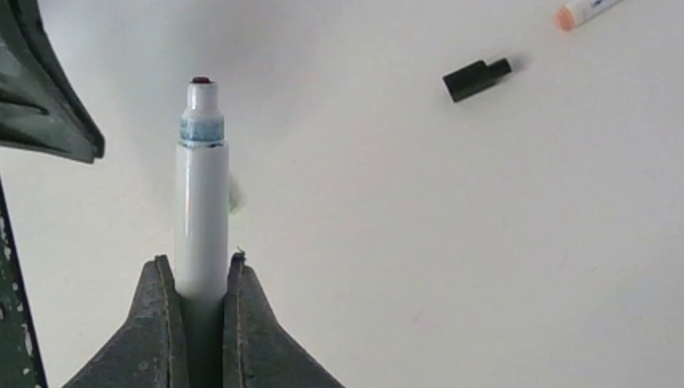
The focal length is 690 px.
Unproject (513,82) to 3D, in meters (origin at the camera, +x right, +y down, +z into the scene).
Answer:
(0.088, -0.059, 0.389)

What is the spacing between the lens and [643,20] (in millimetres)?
377

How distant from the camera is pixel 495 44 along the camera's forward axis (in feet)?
1.312

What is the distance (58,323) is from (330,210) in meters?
0.202

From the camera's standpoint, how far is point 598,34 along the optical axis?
382 mm

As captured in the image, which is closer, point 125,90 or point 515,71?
point 515,71

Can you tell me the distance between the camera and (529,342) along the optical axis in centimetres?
34.0

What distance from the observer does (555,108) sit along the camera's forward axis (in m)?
0.376

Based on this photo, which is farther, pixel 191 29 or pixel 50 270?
pixel 191 29

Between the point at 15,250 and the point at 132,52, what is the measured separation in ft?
0.568

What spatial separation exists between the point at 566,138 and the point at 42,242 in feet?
1.134

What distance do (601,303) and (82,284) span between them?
0.309 meters

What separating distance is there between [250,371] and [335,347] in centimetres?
28.7

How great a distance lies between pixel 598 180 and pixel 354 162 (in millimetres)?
124

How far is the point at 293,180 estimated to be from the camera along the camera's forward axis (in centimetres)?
41.5

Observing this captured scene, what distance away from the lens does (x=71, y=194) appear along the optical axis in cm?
47.6

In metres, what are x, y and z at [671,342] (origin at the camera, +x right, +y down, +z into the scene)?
(0.138, 0.063, 0.322)

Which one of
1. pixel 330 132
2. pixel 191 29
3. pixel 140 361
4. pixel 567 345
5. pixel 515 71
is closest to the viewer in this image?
pixel 140 361

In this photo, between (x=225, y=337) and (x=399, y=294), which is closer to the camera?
(x=225, y=337)

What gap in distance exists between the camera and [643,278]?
0.334 meters

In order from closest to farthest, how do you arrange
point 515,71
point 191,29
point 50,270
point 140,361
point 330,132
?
point 140,361, point 515,71, point 330,132, point 50,270, point 191,29

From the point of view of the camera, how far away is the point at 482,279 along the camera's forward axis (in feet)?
1.171

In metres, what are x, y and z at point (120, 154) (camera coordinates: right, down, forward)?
(-0.157, -0.028, 0.472)
